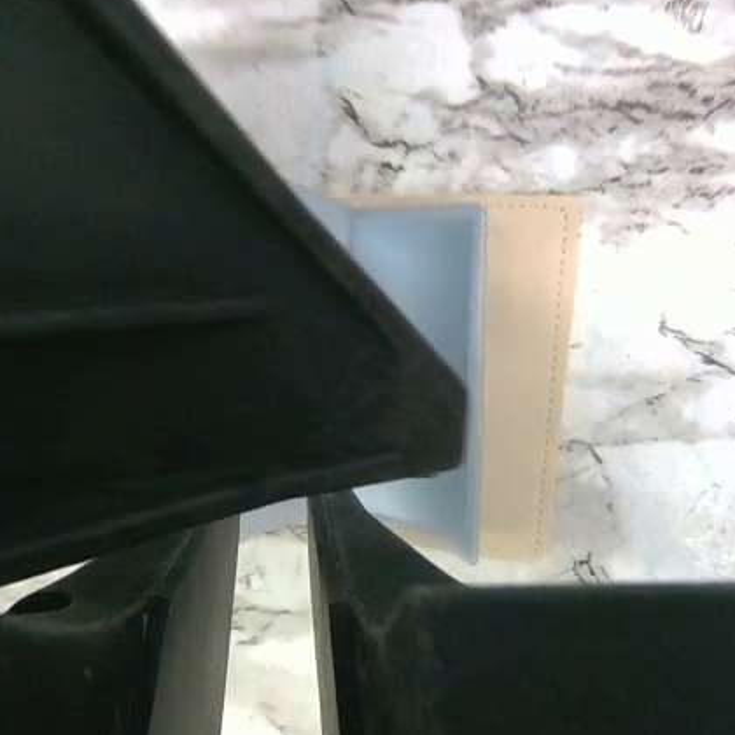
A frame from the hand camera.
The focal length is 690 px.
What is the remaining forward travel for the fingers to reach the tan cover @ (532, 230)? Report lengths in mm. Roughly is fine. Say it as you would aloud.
Seventy-three millimetres.

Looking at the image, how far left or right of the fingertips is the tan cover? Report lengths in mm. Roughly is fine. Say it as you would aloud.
Seventy-one millimetres to the right.

